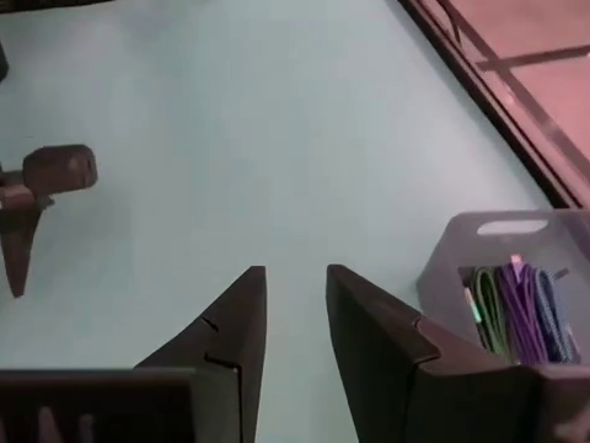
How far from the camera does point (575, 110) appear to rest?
1.779 meters

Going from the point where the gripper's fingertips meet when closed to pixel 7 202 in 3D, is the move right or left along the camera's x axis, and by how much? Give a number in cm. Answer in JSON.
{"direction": "left", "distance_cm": 19.9}

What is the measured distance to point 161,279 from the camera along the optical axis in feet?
1.091

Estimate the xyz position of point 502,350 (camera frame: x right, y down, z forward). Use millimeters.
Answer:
(163, 102, 325)

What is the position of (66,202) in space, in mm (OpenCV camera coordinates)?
(-218, -18, 362)

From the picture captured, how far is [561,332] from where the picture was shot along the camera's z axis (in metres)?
0.331

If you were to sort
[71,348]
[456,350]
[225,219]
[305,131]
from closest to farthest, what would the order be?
[456,350]
[71,348]
[225,219]
[305,131]

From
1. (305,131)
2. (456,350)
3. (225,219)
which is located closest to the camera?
(456,350)

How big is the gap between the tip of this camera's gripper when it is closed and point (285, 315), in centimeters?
22.8

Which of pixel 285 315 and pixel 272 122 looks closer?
pixel 285 315

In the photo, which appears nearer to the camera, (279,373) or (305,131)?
(279,373)

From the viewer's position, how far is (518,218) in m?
0.315

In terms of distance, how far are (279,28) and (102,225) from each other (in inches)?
13.83

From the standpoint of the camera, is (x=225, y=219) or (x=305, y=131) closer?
(x=225, y=219)

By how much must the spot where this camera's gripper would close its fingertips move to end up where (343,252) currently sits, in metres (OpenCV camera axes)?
(0.041, 0.010, 0.256)

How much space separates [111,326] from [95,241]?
0.082 m

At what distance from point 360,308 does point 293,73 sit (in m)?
0.451

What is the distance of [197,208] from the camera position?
372mm

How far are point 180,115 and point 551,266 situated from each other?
1.291 feet

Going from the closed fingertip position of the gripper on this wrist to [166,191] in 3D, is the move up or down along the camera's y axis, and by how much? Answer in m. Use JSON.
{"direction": "up", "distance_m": 0.048}

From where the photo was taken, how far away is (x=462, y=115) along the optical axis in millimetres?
477

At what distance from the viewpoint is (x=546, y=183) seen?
42.2 centimetres

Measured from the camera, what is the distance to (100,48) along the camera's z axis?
0.476m

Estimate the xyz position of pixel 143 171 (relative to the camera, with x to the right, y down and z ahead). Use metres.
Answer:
(-0.153, -0.050, 0.388)

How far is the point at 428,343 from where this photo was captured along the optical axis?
65mm

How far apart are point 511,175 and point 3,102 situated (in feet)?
1.841

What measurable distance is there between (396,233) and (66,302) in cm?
29.6
